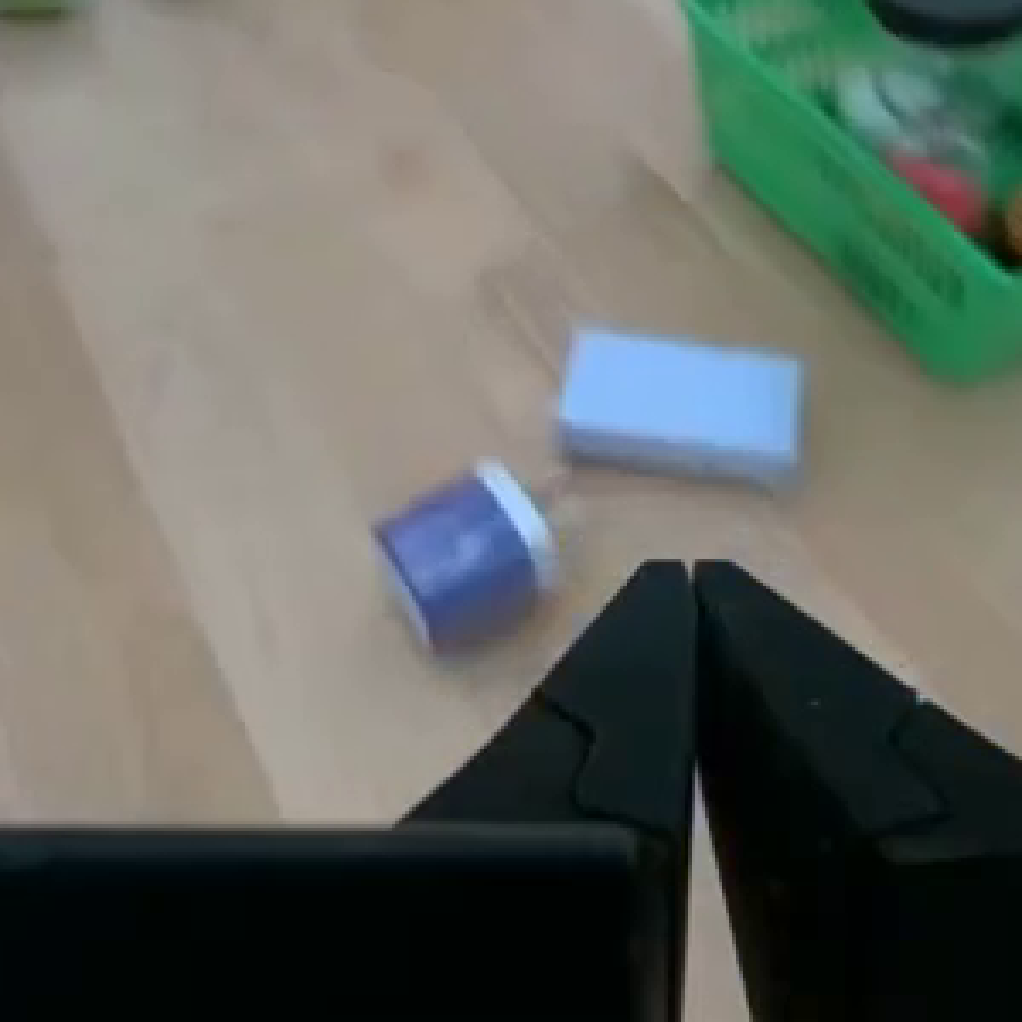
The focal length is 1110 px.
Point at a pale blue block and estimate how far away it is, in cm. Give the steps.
Pixel: (676, 407)
Endpoints: (564, 391), (797, 424)
Size in pixels = √((797 − 564)² + (424 − 391)²) = 235 px
Actual size ≈ 6.1 cm
Distance from the camera = focal length × actual size ÷ size in pixels = 1110 × 6.1 ÷ 235 = 28.8 cm
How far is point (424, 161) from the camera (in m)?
0.374
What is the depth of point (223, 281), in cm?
33.9
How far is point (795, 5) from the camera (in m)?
0.359
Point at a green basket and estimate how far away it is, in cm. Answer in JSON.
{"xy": [788, 32], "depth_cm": 36.3}
